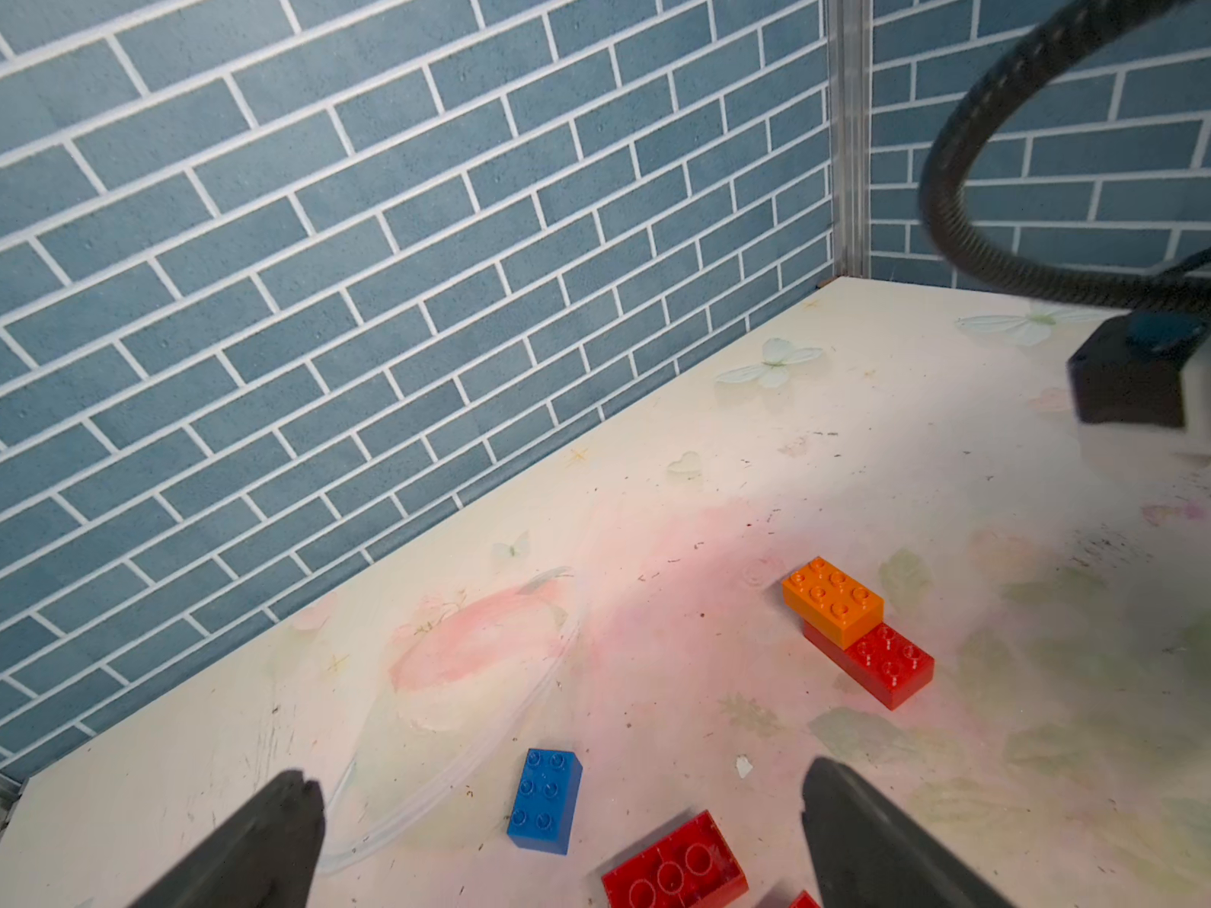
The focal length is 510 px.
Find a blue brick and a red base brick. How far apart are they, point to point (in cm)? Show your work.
Blue brick: pixel (544, 797), depth ≈ 30.0 cm
Red base brick: pixel (885, 666), depth ≈ 28.6 cm
Gap in the image plane ≈ 20.5 cm
Depth gap = 30.0 - 28.6 = 1.4 cm
Straight-line distance = √(gap in the image plane² + depth gap²) = √(20.5² + 1.4²) = 20.5 cm
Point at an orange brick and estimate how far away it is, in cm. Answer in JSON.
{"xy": [831, 599], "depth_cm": 30.5}
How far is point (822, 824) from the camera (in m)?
0.083
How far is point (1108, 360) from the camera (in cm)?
17.9
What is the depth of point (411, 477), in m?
0.590
